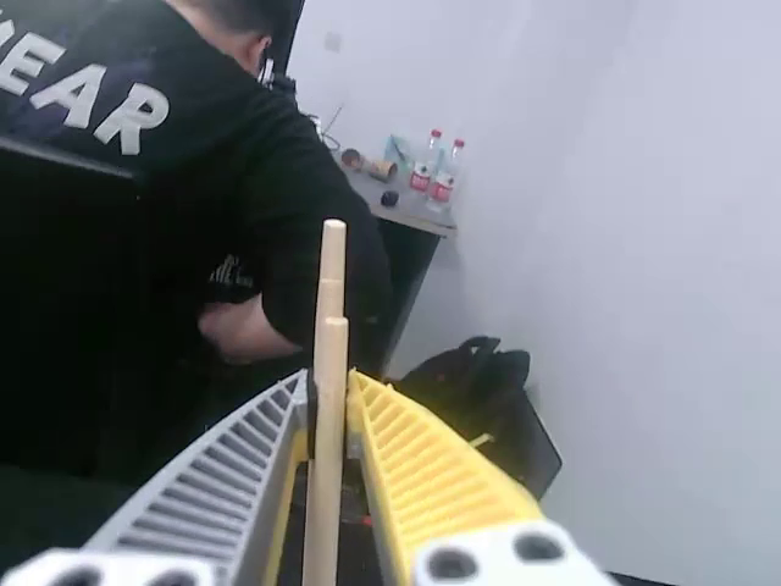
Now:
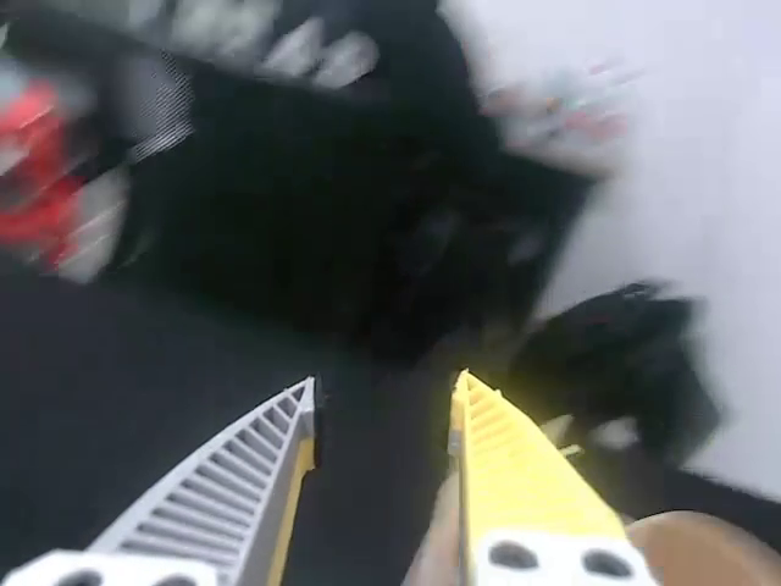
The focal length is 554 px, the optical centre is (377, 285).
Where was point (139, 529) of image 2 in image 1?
on the gripper
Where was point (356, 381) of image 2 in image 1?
hidden
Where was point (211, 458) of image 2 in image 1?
on the gripper
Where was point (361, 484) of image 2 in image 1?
out of view
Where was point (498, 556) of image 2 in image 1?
on the gripper
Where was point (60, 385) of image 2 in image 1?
out of view
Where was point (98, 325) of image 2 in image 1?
out of view
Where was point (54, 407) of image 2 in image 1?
out of view
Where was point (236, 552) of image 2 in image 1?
on the gripper
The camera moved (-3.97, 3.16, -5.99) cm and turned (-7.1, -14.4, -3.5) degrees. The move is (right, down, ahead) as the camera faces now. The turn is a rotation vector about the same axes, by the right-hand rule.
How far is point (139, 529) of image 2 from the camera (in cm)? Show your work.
Same point in image 1: it moves with the camera, so can't triangulate
Depth: about 8.0 cm
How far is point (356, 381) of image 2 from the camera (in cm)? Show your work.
Same point in image 1: hidden, so can't triangulate
Depth: about 53.8 cm
